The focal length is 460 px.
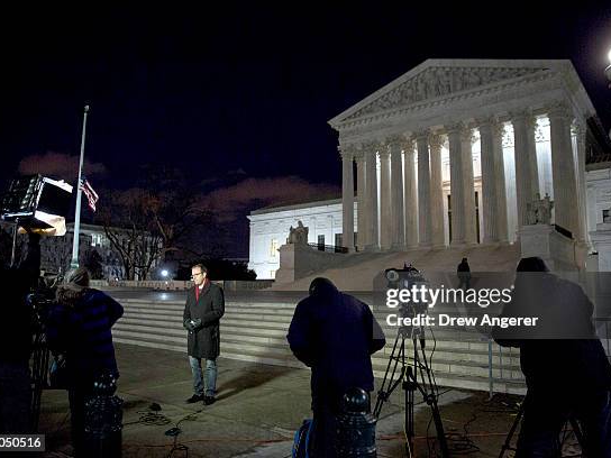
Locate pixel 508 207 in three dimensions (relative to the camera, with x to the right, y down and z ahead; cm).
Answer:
(1426, -154, 3201)

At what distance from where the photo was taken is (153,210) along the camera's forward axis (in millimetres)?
38444

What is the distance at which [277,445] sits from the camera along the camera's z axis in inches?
202

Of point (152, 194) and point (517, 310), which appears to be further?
point (152, 194)

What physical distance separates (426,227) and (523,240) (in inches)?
506

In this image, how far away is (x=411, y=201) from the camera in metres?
34.6

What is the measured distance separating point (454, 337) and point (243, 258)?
215 ft

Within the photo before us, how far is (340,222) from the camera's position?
52578 mm

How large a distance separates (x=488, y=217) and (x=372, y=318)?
2760 centimetres

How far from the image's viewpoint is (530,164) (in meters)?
28.9

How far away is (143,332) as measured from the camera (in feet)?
51.2

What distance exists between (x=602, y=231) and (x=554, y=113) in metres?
21.8

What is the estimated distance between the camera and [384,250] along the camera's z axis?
3380cm

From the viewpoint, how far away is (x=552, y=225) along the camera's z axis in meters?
19.7

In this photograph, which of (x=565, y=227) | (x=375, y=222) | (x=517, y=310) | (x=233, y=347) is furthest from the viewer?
(x=375, y=222)

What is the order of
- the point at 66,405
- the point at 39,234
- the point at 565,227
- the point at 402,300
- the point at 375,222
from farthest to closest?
the point at 375,222 > the point at 565,227 > the point at 66,405 > the point at 402,300 > the point at 39,234

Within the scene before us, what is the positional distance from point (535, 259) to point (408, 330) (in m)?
2.30

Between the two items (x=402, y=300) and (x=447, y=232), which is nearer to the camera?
(x=402, y=300)

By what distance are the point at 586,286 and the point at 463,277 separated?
6.30 m

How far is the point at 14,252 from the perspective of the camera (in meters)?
5.54

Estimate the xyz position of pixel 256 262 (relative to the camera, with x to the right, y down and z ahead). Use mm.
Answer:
(-6371, 4332, 59960)

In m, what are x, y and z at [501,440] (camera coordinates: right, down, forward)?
(2.28, 2.46, 5.30)

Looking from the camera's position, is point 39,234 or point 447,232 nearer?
point 39,234
